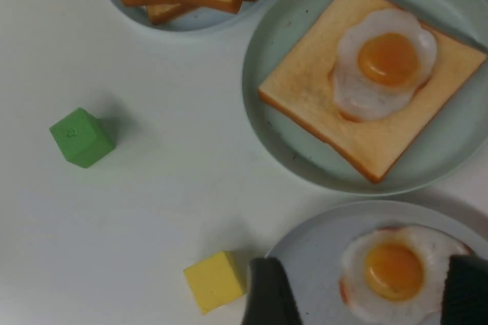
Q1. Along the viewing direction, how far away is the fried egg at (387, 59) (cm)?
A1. 33.6 centimetres from the camera.

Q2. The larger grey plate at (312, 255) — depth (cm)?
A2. I'd say 35.2 centimetres.

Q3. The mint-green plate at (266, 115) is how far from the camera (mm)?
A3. About 382 millimetres.

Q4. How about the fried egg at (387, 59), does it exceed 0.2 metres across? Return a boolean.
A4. false

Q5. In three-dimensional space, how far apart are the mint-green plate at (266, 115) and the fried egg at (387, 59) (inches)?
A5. approx 3.8 inches

